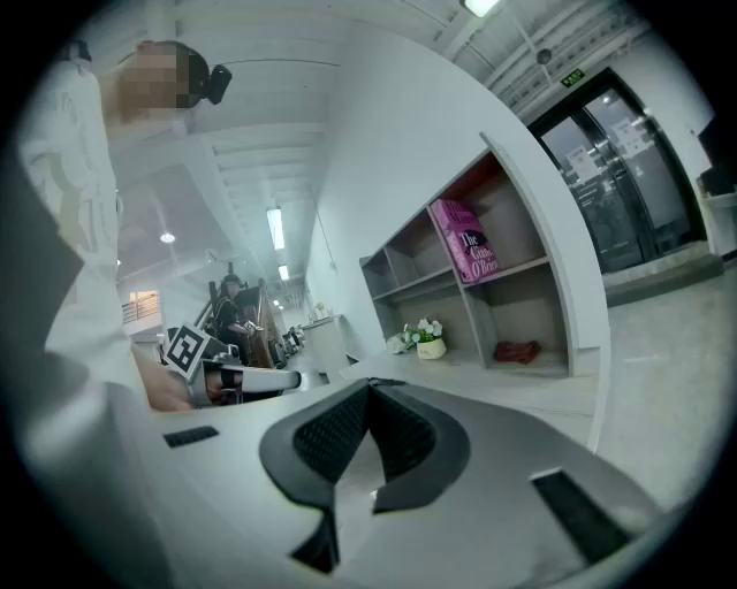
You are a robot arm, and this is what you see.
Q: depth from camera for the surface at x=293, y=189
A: 211.2 cm, roughly.
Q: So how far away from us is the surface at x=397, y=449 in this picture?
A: Its depth is about 7.2 cm.
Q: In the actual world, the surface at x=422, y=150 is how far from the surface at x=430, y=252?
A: Roughly 43.8 cm in a straight line.
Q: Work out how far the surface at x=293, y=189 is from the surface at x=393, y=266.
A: Approximately 219.3 cm.
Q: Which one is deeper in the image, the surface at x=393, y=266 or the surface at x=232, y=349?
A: The surface at x=393, y=266 is farther.
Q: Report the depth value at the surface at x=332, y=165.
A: The depth is 137.5 cm.
